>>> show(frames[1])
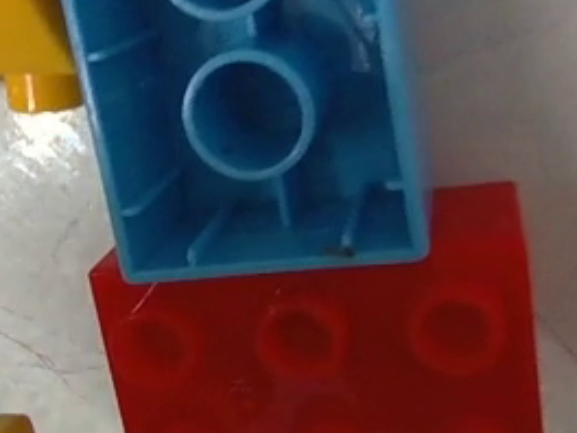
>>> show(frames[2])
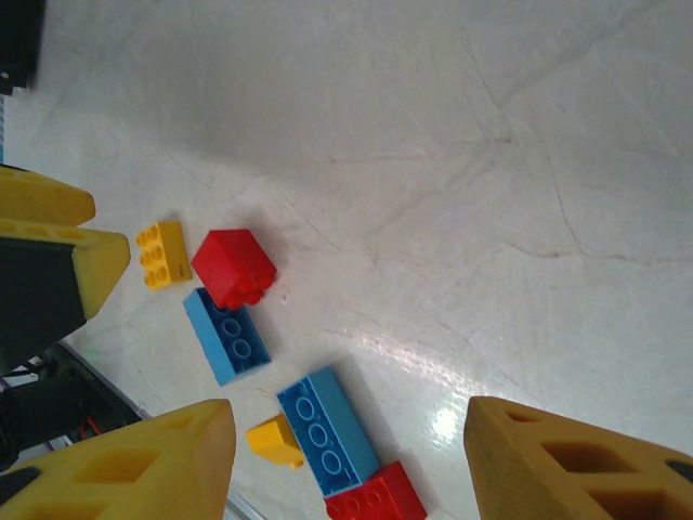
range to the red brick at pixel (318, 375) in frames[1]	92 mm
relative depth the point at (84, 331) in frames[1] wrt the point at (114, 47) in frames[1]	37 mm
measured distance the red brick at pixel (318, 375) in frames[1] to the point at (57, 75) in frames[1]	43 mm
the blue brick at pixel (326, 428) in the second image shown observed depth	236 mm
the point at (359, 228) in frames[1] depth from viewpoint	88 mm
